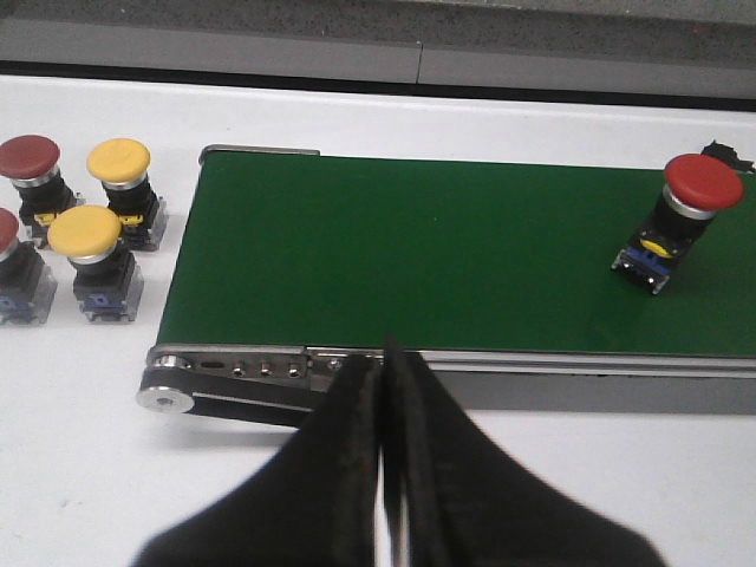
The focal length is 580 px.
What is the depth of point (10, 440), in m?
0.333
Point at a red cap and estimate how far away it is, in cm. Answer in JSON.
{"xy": [8, 223], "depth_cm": 33.8}
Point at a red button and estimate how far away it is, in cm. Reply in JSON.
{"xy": [699, 180], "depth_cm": 31.1}
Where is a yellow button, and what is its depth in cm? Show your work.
Location: (119, 160)
Edge pixels: (88, 160), (149, 160)
Apparent span = 149 - 88 = 61 px
True span ≈ 3.7 cm
Depth = focal length * true span / apparent span = 580 * 3.7 / 61 = 35.2 cm
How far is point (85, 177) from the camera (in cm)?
46.5
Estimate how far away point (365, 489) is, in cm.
6.6
